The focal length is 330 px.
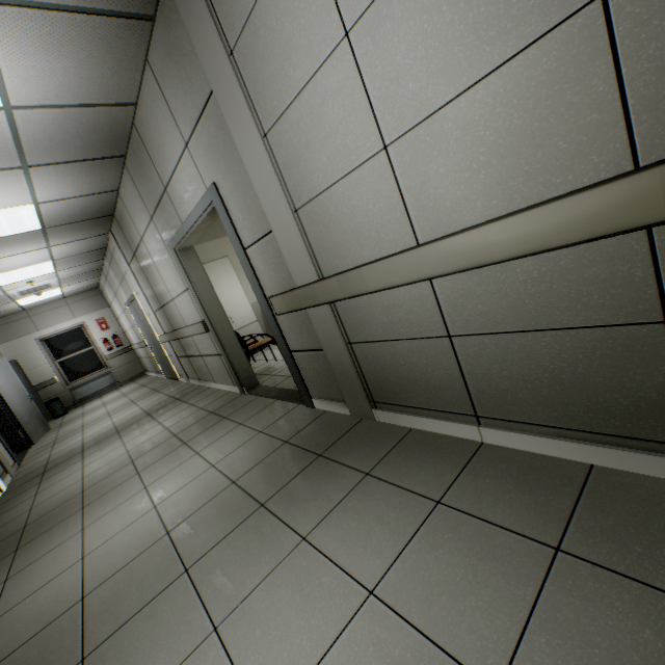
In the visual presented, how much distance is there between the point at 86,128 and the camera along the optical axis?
128 inches

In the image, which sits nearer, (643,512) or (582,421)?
(643,512)

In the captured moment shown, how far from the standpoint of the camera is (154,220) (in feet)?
14.2

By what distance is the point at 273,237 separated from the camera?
2.53 metres

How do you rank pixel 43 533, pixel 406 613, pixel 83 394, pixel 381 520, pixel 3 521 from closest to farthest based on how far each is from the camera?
pixel 406 613
pixel 381 520
pixel 43 533
pixel 3 521
pixel 83 394

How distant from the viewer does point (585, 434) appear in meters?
1.45

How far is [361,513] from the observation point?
1.71 m

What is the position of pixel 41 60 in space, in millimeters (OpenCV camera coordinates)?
(-2068, -1928, 2359)

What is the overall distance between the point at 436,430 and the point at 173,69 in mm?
3259

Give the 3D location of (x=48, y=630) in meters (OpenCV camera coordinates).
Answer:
(-1.54, 1.61, 1.80)

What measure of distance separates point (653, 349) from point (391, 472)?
1323 mm

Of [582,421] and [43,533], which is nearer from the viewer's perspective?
[582,421]

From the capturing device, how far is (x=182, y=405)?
5.38 metres

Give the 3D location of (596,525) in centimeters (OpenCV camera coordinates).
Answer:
(97, 70, 122)

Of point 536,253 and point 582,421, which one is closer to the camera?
point 536,253

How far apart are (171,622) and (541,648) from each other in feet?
5.01

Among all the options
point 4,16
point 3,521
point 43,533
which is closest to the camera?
point 4,16

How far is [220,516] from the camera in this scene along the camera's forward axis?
85.0 inches

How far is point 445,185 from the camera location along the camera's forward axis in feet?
4.67

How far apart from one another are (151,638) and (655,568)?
1988mm

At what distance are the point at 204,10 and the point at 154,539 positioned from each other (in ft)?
10.9

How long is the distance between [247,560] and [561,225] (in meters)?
2.05

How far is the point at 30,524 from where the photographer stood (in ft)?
10.7
